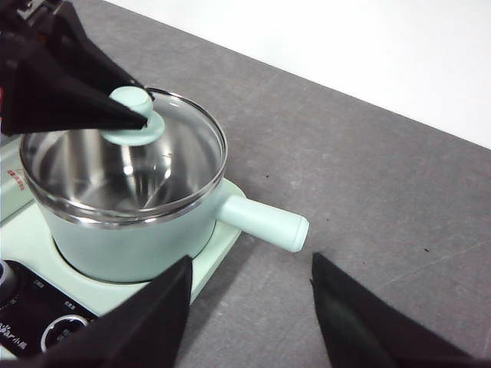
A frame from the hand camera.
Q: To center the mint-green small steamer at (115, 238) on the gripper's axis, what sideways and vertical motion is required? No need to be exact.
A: Left by 0.10m, then down by 0.05m.
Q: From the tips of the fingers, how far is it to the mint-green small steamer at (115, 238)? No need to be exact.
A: 0.16m.
